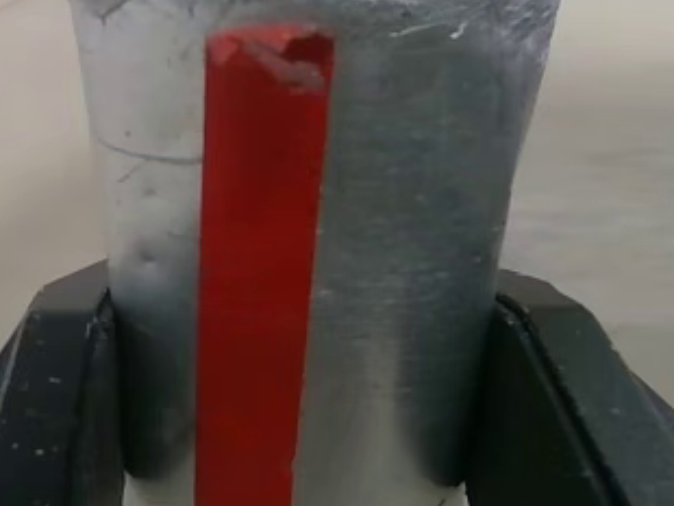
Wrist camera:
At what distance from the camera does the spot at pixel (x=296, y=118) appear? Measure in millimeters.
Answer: Roughly 64mm from the viewpoint.
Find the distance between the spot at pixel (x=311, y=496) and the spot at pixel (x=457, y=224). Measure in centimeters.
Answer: Around 2.9cm.
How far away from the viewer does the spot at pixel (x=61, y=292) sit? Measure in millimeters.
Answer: Roughly 82mm from the viewpoint.
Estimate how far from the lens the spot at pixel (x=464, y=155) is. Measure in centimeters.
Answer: Looks like 7.1cm.
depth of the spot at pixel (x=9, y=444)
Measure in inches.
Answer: I'd estimate 2.5in.
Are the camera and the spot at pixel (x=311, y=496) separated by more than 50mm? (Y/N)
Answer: Y.
